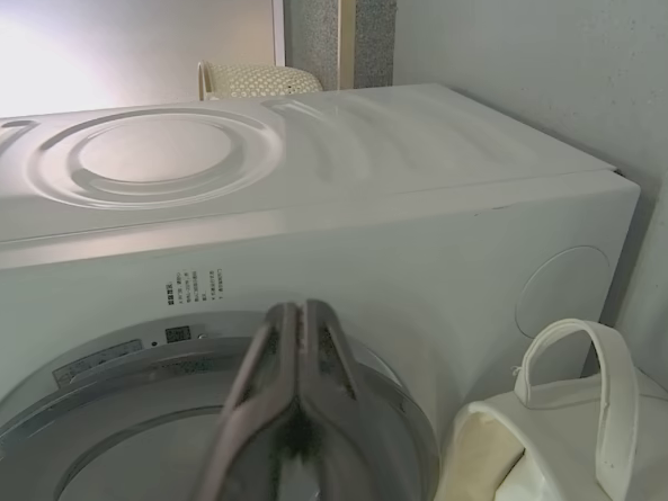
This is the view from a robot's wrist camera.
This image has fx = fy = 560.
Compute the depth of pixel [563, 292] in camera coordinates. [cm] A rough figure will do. The camera is 59 centimeters from pixel [563, 292].
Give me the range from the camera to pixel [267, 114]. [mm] I'd say 714 millimeters.
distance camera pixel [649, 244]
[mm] The camera is 584 millimeters from pixel [649, 244].
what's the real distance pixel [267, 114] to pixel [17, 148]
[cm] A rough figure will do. Close to 30 centimeters.
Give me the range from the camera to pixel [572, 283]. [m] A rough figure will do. 0.58 meters from the camera.
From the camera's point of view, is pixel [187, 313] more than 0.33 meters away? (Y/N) Y
